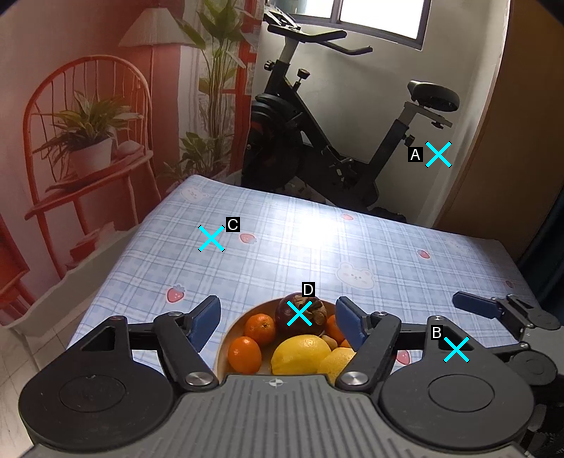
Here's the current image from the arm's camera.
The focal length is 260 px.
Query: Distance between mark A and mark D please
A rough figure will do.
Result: 121 centimetres
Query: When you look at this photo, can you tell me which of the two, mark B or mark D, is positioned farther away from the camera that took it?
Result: Mark D
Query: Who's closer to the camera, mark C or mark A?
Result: Mark C
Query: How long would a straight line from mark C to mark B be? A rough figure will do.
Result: 41 centimetres
